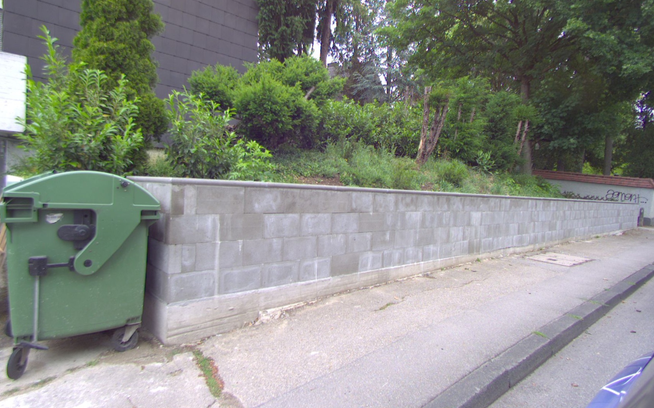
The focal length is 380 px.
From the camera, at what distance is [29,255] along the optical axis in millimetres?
2582

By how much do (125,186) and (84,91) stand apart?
1.92 meters

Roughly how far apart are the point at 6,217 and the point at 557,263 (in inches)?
322

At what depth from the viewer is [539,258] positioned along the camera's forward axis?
788 cm

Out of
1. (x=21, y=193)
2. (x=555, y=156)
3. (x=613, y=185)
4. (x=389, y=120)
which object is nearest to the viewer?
(x=21, y=193)

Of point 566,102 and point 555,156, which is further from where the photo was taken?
point 555,156

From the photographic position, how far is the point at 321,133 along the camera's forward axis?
362 inches

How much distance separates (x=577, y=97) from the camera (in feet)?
54.1

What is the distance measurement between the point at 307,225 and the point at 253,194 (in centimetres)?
81

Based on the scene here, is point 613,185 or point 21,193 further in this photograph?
point 613,185

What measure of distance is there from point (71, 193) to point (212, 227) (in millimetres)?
1201

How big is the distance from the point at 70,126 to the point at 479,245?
674 cm

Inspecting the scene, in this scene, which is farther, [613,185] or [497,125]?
[613,185]

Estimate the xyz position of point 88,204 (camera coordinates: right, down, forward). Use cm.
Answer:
(-174, 0, 271)

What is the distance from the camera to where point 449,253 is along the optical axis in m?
6.52

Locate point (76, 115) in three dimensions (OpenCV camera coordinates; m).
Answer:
(-3.07, -1.04, 4.53)

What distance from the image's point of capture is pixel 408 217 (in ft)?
18.5

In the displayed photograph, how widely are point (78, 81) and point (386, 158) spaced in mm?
6371

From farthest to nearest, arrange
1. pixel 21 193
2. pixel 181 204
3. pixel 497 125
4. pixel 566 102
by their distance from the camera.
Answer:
pixel 566 102 > pixel 497 125 > pixel 181 204 > pixel 21 193

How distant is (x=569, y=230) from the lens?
10970mm

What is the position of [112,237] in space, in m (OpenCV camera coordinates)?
(-1.64, 0.25, 2.84)

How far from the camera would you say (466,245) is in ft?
22.8

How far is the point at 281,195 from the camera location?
4.05m
